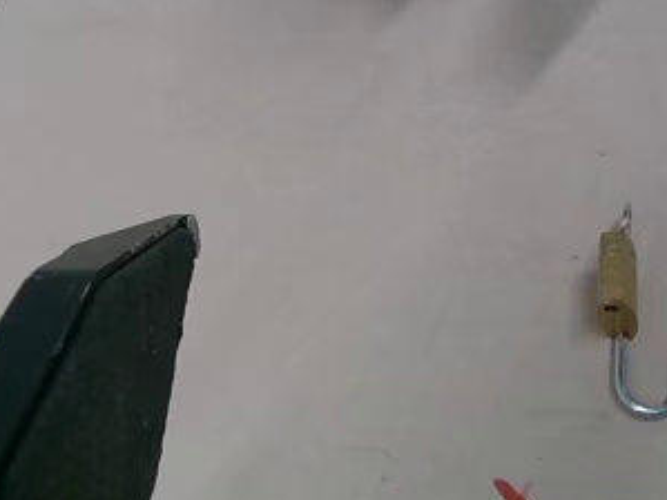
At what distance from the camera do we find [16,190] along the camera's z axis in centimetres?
30.9

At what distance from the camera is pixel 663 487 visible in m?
0.218

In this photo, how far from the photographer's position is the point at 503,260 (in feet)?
0.848

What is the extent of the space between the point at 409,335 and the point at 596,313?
0.175 ft

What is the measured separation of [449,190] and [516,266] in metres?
0.034

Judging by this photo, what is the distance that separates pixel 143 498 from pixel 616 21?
0.852ft

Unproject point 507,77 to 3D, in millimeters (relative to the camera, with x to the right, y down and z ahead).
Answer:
(59, -59, 292)

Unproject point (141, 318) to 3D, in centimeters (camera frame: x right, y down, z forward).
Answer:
(-1.8, 0.6, 8.7)

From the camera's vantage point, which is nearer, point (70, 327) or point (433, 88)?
point (70, 327)

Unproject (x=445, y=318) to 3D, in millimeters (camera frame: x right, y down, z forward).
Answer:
(32, 19, 253)

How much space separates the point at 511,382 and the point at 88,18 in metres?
0.218

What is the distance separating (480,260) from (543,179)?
34 millimetres

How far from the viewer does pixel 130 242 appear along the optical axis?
0.296 ft

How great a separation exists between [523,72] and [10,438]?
0.255 metres

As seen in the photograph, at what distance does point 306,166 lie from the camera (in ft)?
0.947

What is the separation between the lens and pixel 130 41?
0.335 metres

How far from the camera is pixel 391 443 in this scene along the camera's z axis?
0.239 m

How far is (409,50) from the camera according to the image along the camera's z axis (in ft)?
1.003

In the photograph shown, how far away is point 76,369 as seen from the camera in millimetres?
72
